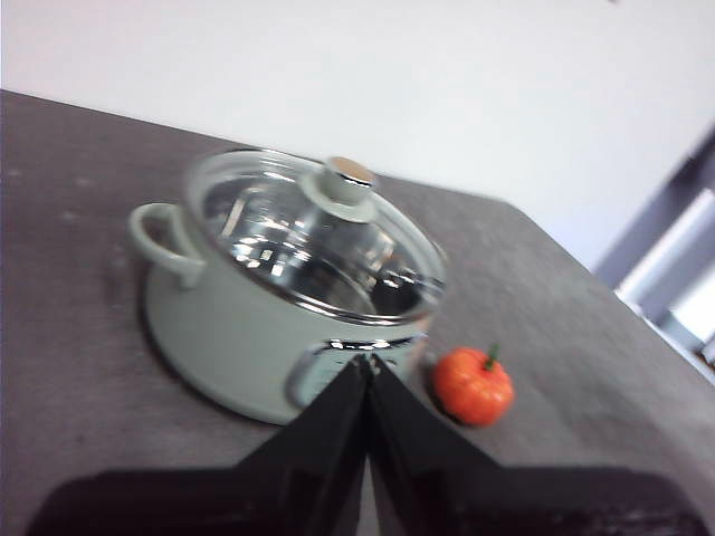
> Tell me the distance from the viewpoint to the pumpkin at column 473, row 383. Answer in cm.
51.5 cm.
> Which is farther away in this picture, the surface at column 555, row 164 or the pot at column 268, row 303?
The surface at column 555, row 164.
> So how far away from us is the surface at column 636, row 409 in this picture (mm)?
702 mm.
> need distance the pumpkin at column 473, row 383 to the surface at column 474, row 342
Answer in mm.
156 mm.
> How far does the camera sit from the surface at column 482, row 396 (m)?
0.511 m.
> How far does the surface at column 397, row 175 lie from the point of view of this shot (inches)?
42.2 in.
